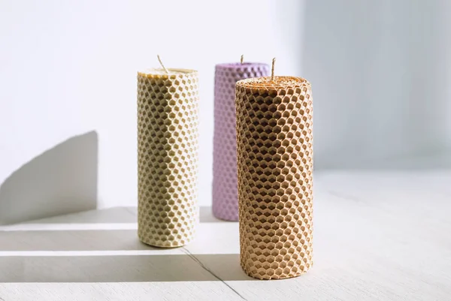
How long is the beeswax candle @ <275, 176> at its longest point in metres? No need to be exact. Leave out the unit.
0.14
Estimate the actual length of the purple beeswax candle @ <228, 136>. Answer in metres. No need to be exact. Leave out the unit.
0.12
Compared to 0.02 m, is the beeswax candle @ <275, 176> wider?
yes
